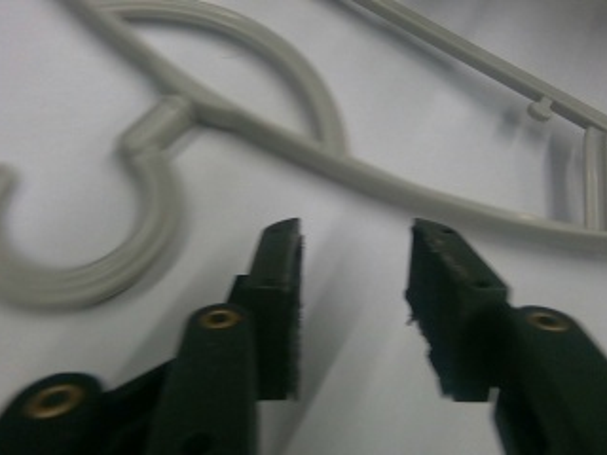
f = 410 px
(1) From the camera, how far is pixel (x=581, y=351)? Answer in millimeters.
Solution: Maybe 60 millimeters.
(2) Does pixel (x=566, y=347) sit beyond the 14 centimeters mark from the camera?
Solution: No.
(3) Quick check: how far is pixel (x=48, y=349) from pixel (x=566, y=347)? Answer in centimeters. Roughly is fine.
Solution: Roughly 13 centimeters in a straight line.
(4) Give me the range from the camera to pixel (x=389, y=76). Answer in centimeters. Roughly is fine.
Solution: Roughly 19 centimeters from the viewpoint.
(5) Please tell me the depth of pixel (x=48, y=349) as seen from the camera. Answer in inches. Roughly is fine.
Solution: About 5 inches.
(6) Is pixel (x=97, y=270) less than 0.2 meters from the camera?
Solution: Yes.
